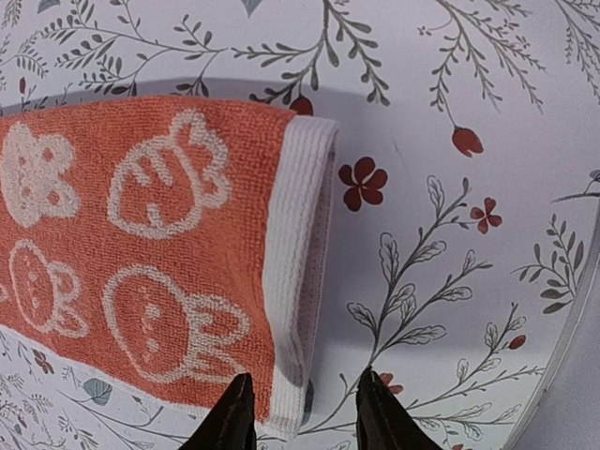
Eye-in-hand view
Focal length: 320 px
Can you tell how far point <517, 202> is from the camera in metres?
Answer: about 0.096 m
How far is point <467, 199> to point <437, 101> in metres?
Answer: about 0.034 m
What distance is point <285, 142> from the camera at in metres?
Answer: about 0.090 m
